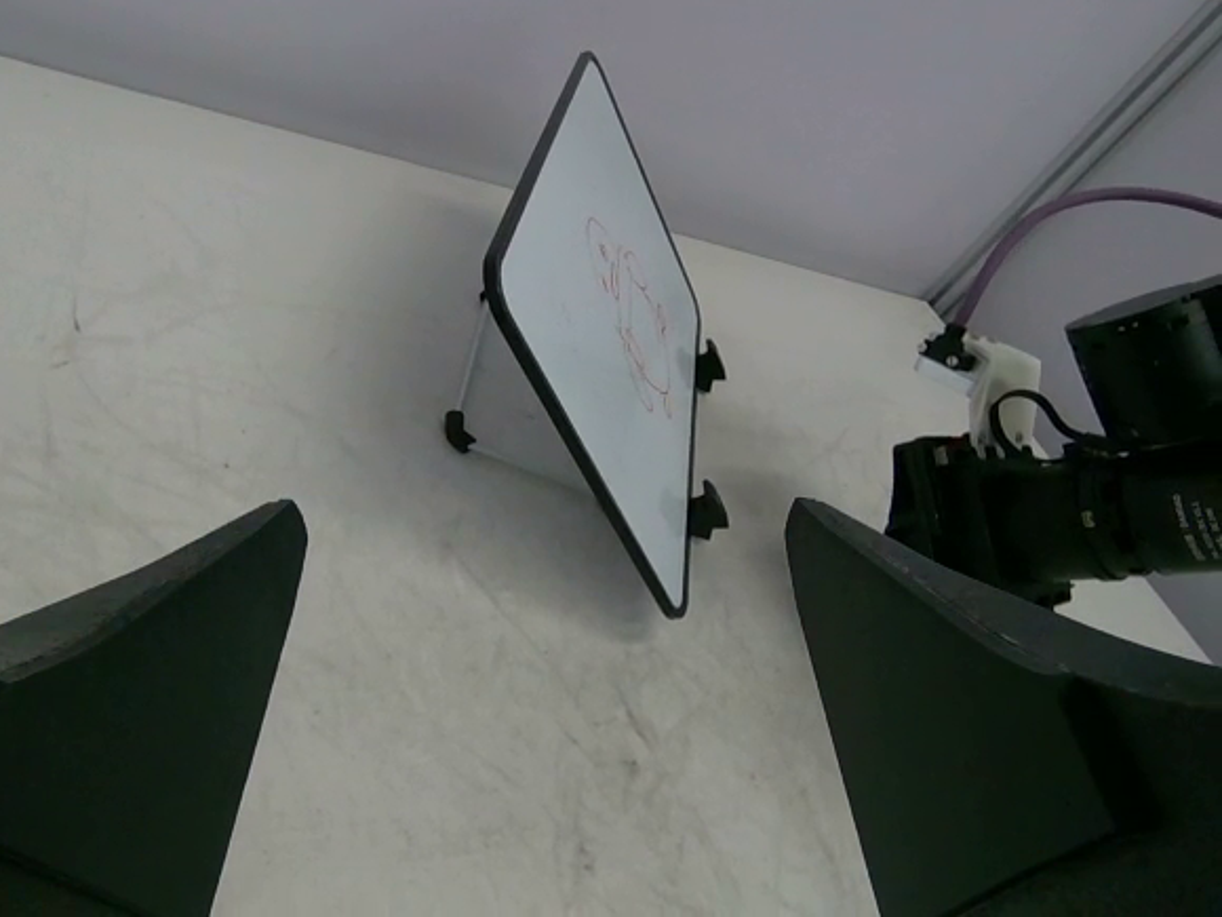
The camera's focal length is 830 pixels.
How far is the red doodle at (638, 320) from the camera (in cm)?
47.1
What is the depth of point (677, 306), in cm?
56.6
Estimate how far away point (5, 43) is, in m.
0.535
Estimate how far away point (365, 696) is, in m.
0.330
